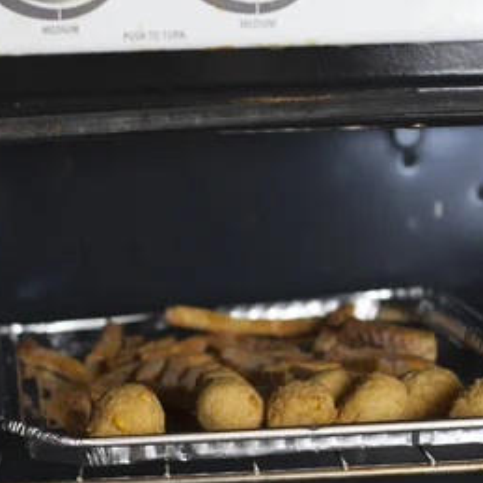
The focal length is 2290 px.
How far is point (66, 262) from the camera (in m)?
1.264
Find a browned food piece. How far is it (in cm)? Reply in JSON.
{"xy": [239, 323], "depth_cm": 121.5}
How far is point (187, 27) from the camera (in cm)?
95.4
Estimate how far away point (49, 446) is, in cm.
100.2
